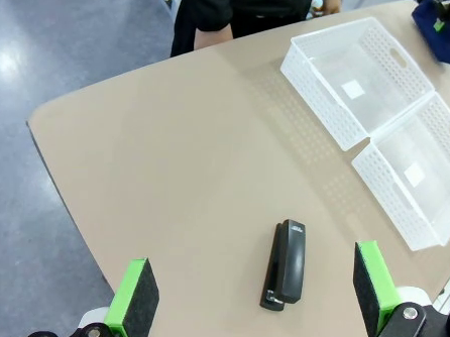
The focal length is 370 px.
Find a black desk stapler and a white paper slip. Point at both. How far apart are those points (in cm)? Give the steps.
Black desk stapler: pixel (285, 271), depth: about 42.8 cm
White paper slip: pixel (352, 87), depth: about 69.8 cm
Gap across the image: about 33.9 cm
Depth gap = 69.8 - 42.8 = 27.0 cm
Total distance = sqrt(gap across the image^2 + depth gap^2) = sqrt(33.9^2 + 27.0^2) = 43.3 cm
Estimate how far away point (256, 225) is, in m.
0.500
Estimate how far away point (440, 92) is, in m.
0.817
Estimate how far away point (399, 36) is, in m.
0.867
